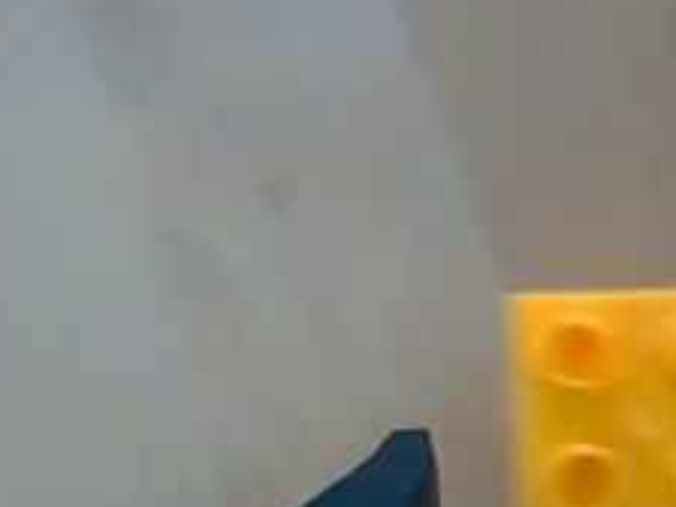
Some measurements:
Can you measure the point at (363, 282) to the square yellow brick at (641, 414) in cm?
about 4.8 cm
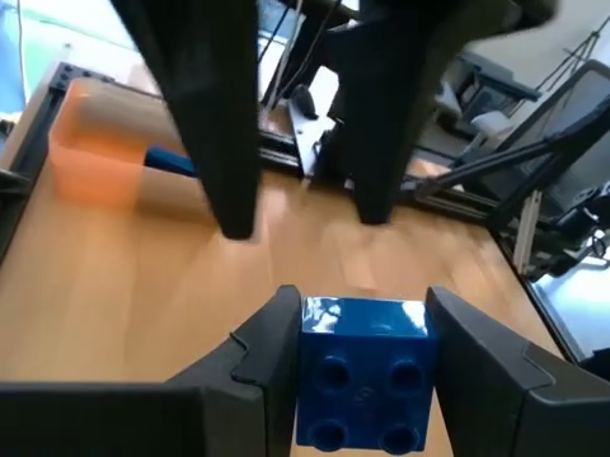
Can you measure the single blue block at (361, 373) to the point at (148, 111) in cm?
about 49.7 cm
